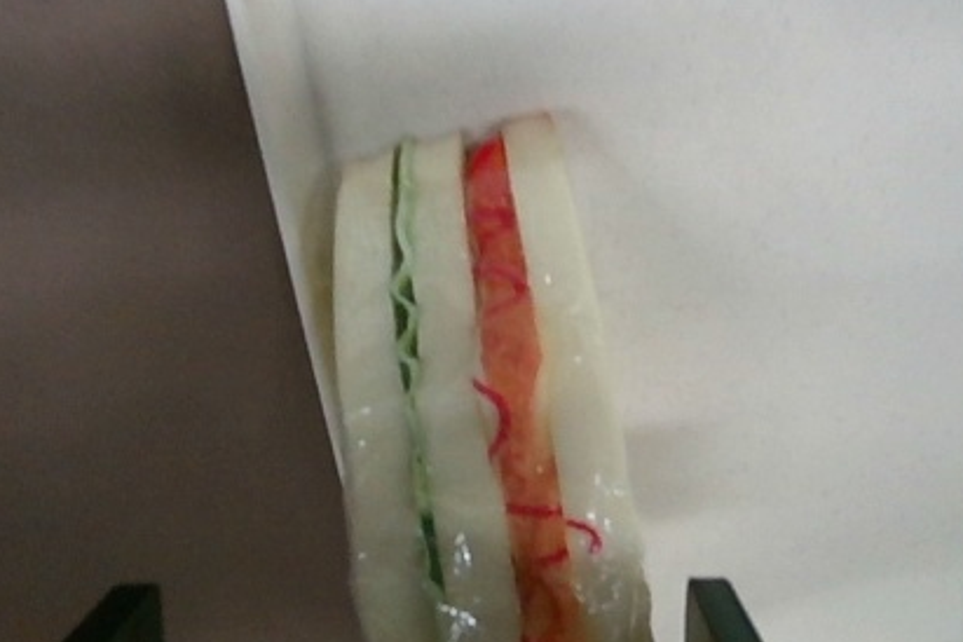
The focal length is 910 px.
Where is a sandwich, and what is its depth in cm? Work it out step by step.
Pixel: (481, 453)
Edges: (348, 500), (625, 454)
Apparent size = sqrt((625 - 348)^2 + (500 - 454)^2) = 281 px
Actual size: about 4.8 cm
Depth = focal length * actual size / apparent size = 910 * 4.8 / 281 = 15.5 cm
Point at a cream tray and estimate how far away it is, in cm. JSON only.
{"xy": [921, 153], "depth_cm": 20.7}
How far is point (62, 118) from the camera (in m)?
0.20
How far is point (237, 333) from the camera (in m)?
0.21
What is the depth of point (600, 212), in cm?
20.7
